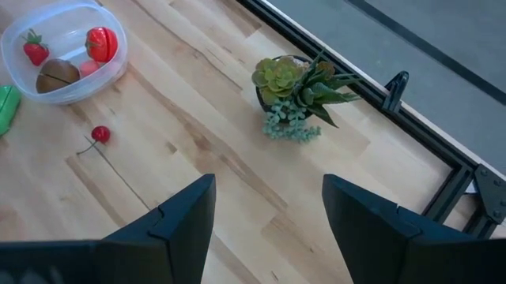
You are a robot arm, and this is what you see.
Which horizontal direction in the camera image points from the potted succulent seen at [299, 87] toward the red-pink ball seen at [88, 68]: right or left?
left
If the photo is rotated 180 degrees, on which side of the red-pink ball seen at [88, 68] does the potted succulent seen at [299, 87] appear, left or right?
left
